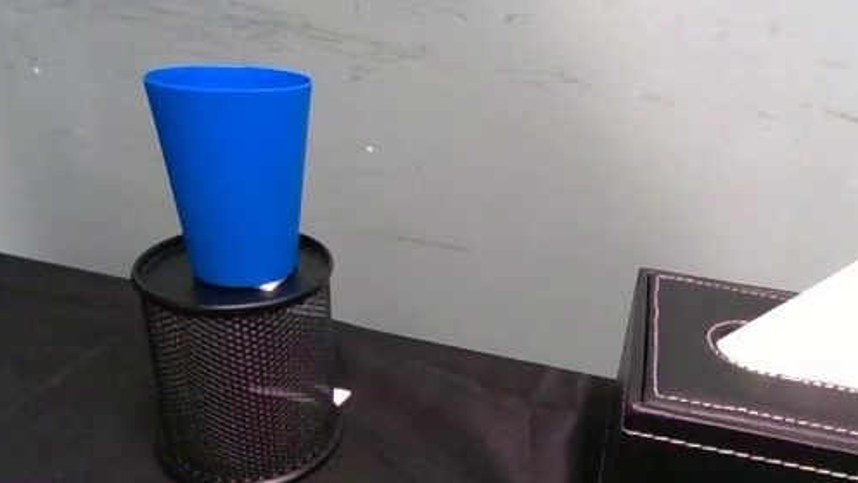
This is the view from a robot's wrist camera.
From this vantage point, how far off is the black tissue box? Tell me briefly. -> 222 mm, roughly.
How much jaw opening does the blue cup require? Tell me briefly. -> About 51 mm, judging by the image.
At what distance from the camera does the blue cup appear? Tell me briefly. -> Around 256 mm.
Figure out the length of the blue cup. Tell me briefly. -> Roughly 96 mm at its longest.
